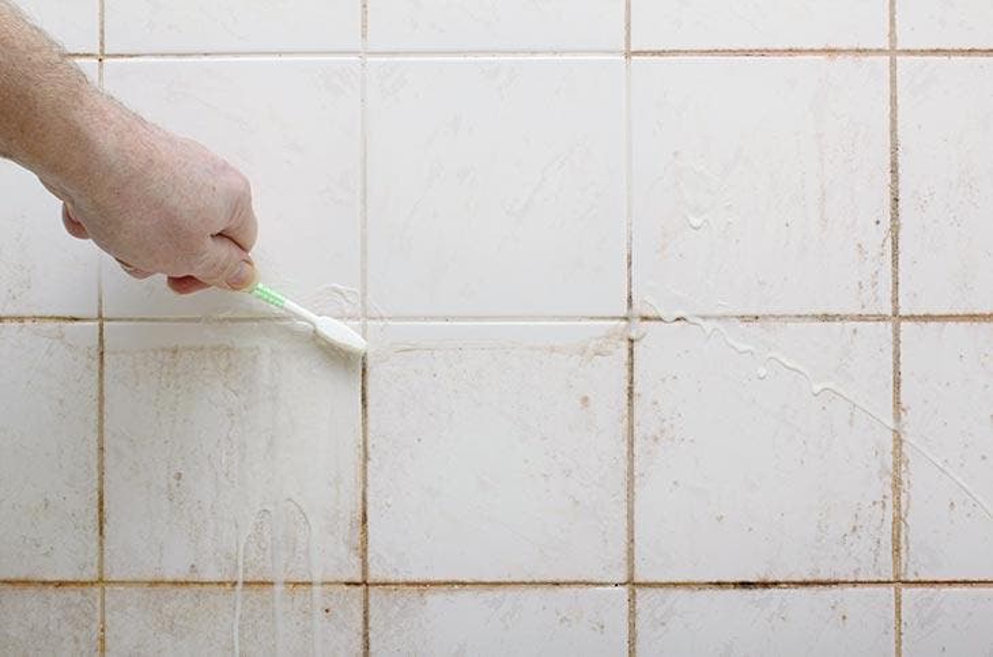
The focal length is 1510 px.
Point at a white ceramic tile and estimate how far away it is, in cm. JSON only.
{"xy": [497, 187], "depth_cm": 85.4}
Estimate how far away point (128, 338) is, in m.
0.857
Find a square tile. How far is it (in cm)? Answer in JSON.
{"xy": [278, 165], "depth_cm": 85.6}
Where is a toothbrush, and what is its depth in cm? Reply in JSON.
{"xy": [314, 320], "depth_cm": 84.6}
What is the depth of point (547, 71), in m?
0.852
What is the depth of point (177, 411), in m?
0.857
